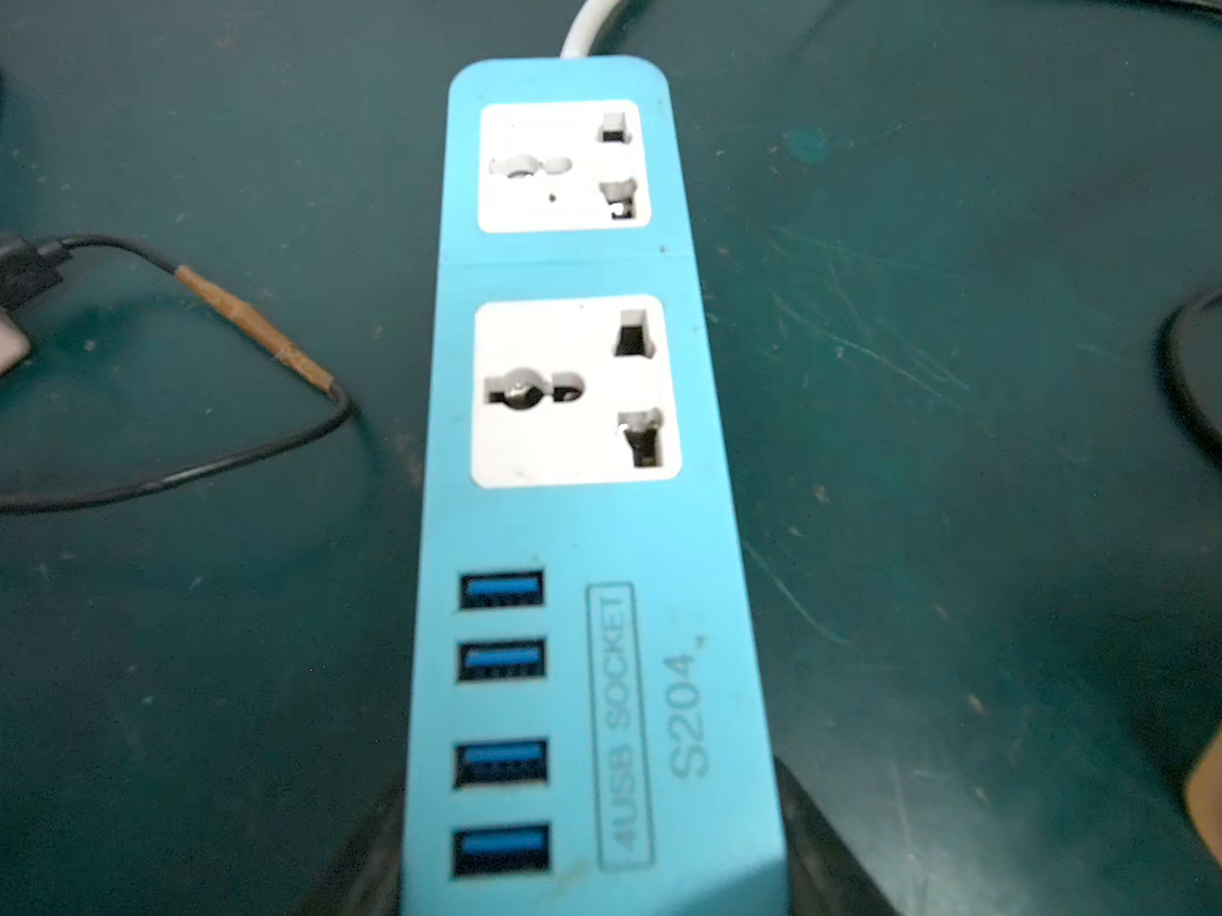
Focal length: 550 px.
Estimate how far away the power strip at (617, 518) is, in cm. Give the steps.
Physical size: about 4.5 cm
Edges: (423, 518), (736, 518)
Size in the image = 736 - 423 = 313 px
Distance from the camera = focal length * physical size / size in the image = 550 * 4.5 / 313 = 7.9 cm
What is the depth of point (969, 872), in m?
0.091
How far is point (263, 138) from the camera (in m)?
0.149
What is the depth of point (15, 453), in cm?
11.5
